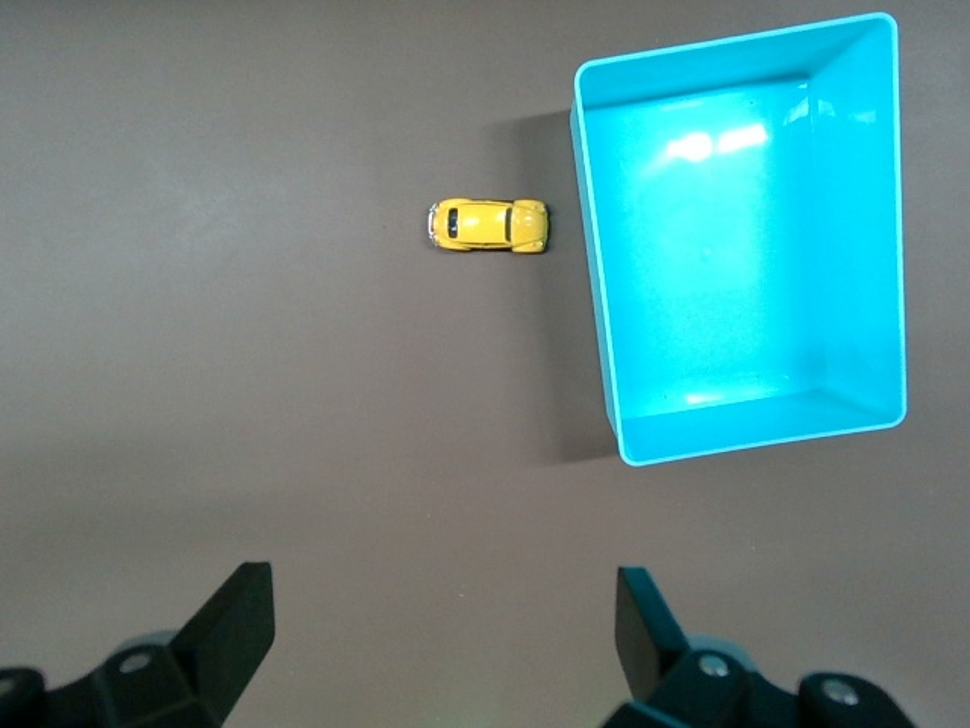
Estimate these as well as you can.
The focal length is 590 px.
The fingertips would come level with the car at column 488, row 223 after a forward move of 0.38m.
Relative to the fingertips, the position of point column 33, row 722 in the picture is lower.
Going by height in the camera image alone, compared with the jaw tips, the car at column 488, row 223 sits higher.
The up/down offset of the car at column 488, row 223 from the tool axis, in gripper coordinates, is 0.14m up.
